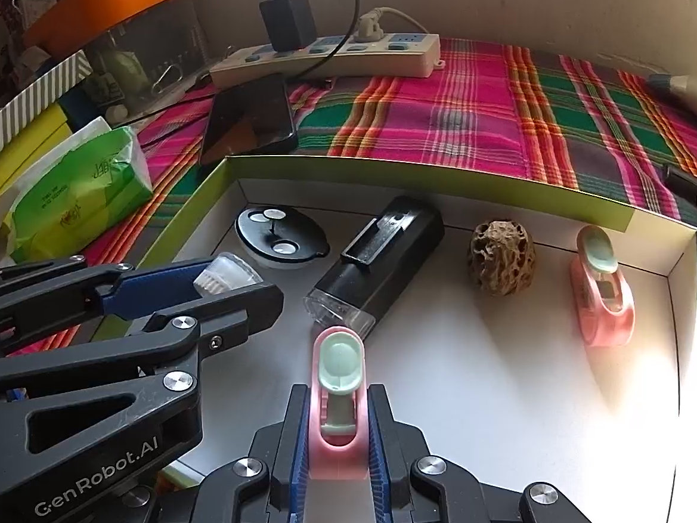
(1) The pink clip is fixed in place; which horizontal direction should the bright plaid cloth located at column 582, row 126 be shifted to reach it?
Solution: left
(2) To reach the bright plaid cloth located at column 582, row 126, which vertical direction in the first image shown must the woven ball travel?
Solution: up
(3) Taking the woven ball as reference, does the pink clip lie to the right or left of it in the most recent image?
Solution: left
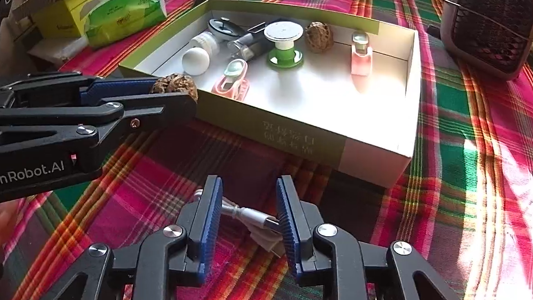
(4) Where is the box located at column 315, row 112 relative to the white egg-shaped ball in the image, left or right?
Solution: right
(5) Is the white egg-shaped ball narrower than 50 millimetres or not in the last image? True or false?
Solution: true
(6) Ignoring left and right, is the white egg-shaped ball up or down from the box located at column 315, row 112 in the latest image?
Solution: up
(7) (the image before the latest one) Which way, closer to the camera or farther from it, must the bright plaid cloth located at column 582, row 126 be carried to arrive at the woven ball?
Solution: closer
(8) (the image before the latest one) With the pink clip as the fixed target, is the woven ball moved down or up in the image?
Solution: down
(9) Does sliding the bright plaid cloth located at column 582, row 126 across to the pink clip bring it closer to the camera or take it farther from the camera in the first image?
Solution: closer
